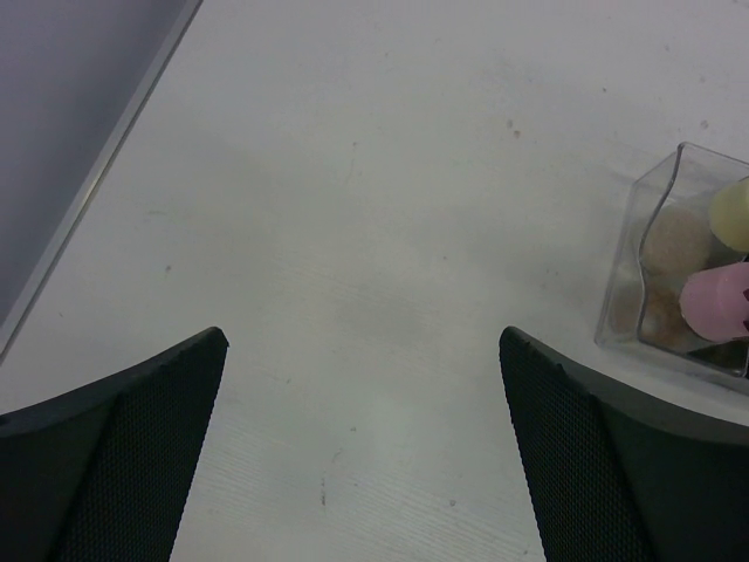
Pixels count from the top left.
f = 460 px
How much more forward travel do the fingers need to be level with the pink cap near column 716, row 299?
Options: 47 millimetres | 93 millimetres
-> 93 millimetres
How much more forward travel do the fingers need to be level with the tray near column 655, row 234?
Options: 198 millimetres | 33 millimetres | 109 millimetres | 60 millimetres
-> 198 millimetres
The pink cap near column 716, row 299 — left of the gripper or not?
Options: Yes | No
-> No
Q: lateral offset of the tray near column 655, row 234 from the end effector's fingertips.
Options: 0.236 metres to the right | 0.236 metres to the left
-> 0.236 metres to the right
